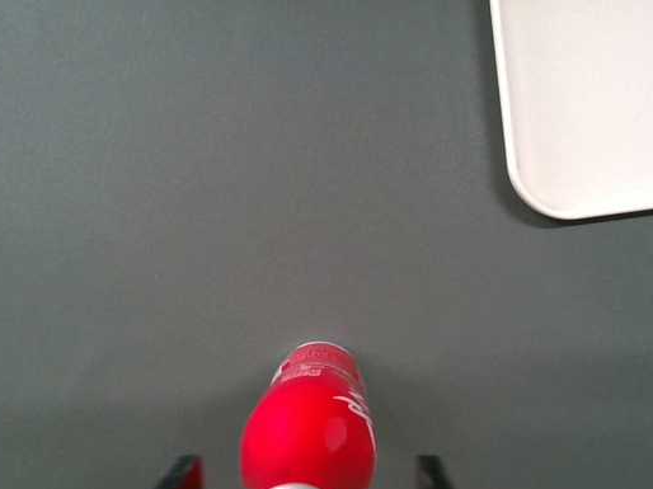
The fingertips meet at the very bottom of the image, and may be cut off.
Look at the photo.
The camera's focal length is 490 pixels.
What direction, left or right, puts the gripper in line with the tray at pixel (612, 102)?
right

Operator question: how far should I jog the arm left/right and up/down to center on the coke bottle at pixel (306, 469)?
2 mm right, 7 mm up

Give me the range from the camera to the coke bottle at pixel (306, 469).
143 mm

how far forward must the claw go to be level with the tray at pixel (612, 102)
142 mm

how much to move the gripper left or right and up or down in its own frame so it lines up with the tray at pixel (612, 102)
168 mm right, 152 mm up

